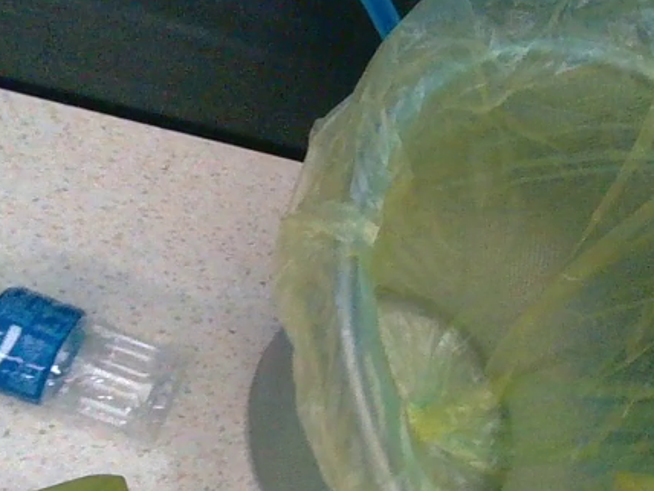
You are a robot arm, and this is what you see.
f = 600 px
Q1. How far away from the viewer does pixel [463, 361] sit?
a. 0.492 meters
b. 0.259 meters
A1. a

Q2. Which has more distance from the camera: pixel [148, 436] or pixel [153, 185]?
a. pixel [148, 436]
b. pixel [153, 185]
A2. b

Q3. Pixel [483, 213] vs pixel [514, 57], which is nearer the lens?
a. pixel [514, 57]
b. pixel [483, 213]
A3. a

Q4. Report the depth value at pixel [653, 219].
a. 0.201 meters
b. 0.496 meters
c. 0.316 meters
d. 0.128 meters
A4. c

Q5. What's the range from the camera to pixel [364, 175]?
a. 0.071 meters
b. 0.116 meters
c. 0.191 meters
A5. c

Q6. What's the as-the-crow-flies distance from pixel [463, 361] to pixel [483, 213]?
a. 0.291 meters
b. 0.167 meters
A6. b

